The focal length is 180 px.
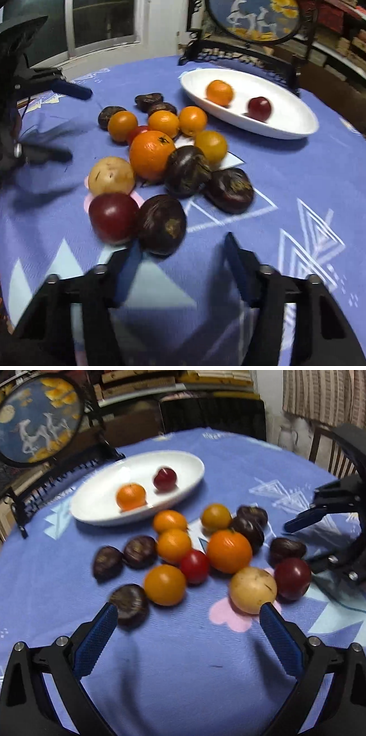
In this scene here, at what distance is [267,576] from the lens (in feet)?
0.434

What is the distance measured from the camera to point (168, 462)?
351mm

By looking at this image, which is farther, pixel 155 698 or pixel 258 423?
pixel 258 423

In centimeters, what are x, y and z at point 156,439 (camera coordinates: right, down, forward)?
(-11.1, -45.7, 59.9)

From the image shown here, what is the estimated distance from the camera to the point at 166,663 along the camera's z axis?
0.122m

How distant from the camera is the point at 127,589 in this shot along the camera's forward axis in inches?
5.90

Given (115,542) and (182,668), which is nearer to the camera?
(182,668)

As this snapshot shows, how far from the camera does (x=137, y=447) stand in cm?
56.6

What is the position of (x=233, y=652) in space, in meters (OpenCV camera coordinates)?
(0.040, 0.079, 0.120)

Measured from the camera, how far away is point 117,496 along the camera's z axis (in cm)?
22.8

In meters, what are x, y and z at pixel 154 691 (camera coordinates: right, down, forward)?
(-0.023, 0.109, 0.106)

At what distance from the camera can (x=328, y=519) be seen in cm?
20.3

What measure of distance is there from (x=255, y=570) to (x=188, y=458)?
0.276 meters

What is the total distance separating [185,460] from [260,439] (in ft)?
4.745

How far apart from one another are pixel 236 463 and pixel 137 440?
100.3 cm

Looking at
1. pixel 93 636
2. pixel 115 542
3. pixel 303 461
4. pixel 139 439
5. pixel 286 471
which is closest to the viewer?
pixel 93 636

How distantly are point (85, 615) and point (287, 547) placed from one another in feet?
0.718

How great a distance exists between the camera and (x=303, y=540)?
0.185 meters

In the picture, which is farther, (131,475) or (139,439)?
(139,439)

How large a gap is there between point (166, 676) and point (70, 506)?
29.4 cm

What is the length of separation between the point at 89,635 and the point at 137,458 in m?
0.401

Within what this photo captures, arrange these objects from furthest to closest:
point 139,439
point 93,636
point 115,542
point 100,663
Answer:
point 139,439 → point 115,542 → point 100,663 → point 93,636

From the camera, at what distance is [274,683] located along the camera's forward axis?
0.309 ft
